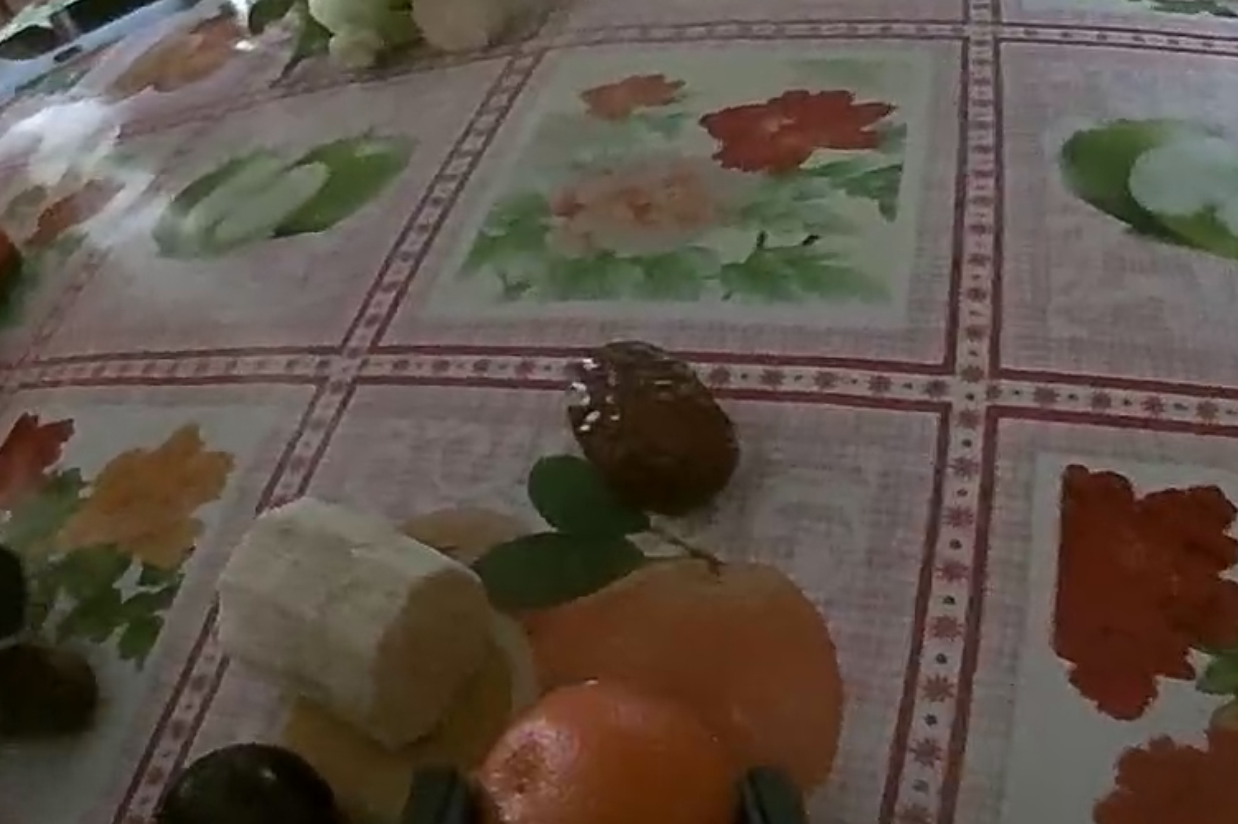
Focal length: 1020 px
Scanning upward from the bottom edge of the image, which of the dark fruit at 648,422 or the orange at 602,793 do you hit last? the dark fruit
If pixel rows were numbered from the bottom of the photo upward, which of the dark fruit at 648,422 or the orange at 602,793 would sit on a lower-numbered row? the orange
